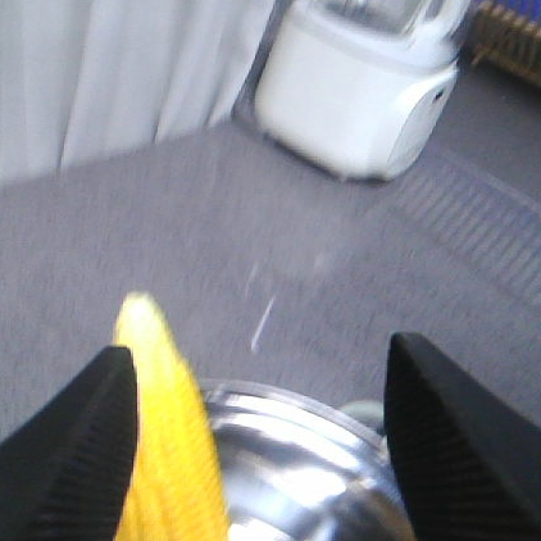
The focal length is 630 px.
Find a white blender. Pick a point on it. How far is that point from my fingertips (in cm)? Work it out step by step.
Where the fingertips would meet: pixel (262, 377), depth ≈ 12.0 cm
White blender: pixel (357, 81), depth ≈ 71.1 cm
Ahead = object depth - fingertip depth = 71.1 - 12.0 = 59.1 cm
Right of the fingertips ≈ 10.7 cm
Down from the fingertips ≈ -18.5 cm
Total distance = sqrt(ahead^2 + right^2 + down^2) = sqrt(59.1^2 + 10.7^2 + (-18.5)^2) = 62.8 cm
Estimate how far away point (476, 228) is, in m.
0.810
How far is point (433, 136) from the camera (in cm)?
100.8
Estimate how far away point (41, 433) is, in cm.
8.4
